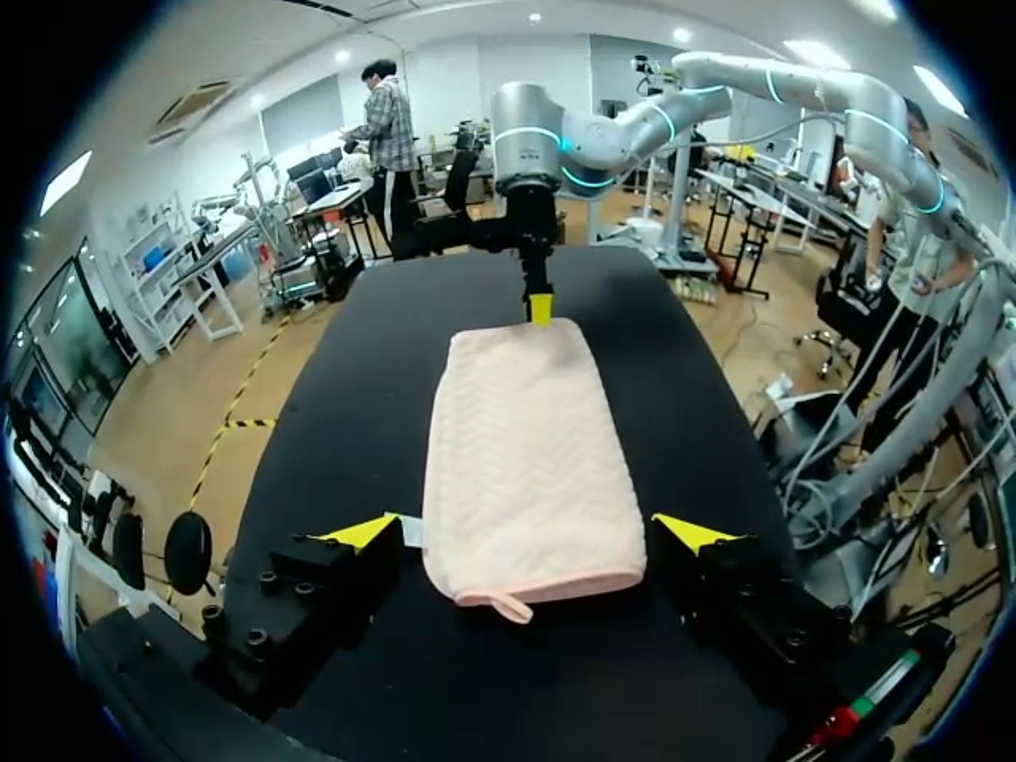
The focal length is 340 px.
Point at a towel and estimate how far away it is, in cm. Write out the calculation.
Pixel: (524, 461)
Opposite edges: (424, 496), (620, 443)
Size in pixels = sqrt((620 - 424)**2 + (496 - 443)**2) = 203 px
Physical size ~ 20.3 cm
Distance from the camera = focal length * physical size / size in pixels = 340 * 20.3 / 203 = 34.0 cm
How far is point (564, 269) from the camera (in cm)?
64.5
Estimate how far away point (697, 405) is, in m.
0.40
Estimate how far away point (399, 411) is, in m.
0.41
